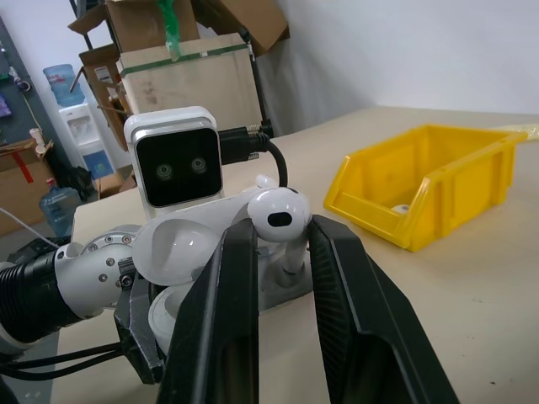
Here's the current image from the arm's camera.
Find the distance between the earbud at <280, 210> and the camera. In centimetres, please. Maybe 9.6 centimetres.
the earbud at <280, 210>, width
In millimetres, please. It's about 18 millimetres across.
